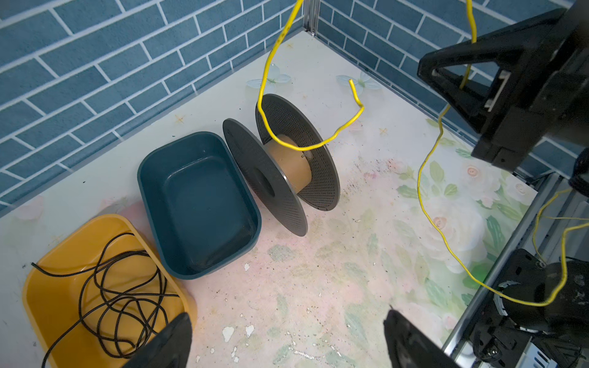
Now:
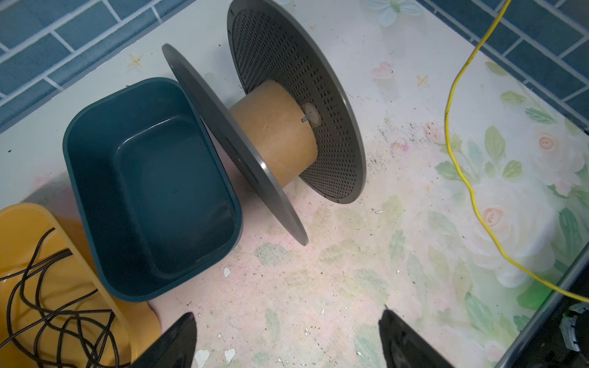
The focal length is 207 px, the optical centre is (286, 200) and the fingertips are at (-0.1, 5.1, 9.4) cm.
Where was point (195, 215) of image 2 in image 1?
[223, 225]
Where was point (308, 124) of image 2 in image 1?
[305, 159]
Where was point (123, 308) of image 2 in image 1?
[177, 283]
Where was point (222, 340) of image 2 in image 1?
[244, 319]
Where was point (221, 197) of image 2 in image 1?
[242, 212]
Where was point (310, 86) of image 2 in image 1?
[305, 139]
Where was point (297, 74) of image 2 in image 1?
[296, 130]
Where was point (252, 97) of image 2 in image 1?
[272, 144]
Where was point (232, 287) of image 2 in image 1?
[250, 278]
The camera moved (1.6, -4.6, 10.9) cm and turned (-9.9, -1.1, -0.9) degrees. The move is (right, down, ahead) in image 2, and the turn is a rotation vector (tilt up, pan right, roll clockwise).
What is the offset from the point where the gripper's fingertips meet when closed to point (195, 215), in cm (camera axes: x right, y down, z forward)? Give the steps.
Same point in image 1: (223, 225)
Lens distortion: small
Without the rotation = (223, 225) rotated by (9.9, 1.1, 0.9) degrees = (228, 188)
Disparity in x = 228 − 195 = 33 px
Pixels from centre = 228 − 286 = -58 px
Depth = (focal length × move right − pixels from centre × move ahead) / disparity = (207 × 1.6 − (-58) × 10.9) / 33 = (331.2 − (-632.2)) / 33 = 963.4 / 33 = 29.2 cm
Right of the camera ≈ -12.8 cm
Down from the camera ≈ 1.9 cm
From the fingertips = (right, down, depth) − fingertips = (-12.8, 1.9, 29.2) − (-0.1, 5.1, 9.4) = (-12.7, -3.2, 19.8) cm
Would closing now pinch that exact spot? no
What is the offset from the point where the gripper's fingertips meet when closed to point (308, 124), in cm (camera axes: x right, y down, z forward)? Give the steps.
Same point in image 1: (305, 159)
Lens distortion: small
Without the rotation = (305, 159) rotated by (9.9, 1.1, 0.9) degrees = (311, 120)
Disparity in y = 120 − 124 = -4 px, too small to triangulate
Depth by eye ≈ 17.5 cm
Right of the camera ≈ 1.8 cm
Down from the camera ≈ -6.0 cm
From the fingertips = (right, down, depth) − fingertips = (1.8, -6.0, 17.5) − (-0.1, 5.1, 9.4) = (1.9, -11.1, 8.1) cm
Would closing now pinch that exact spot? no
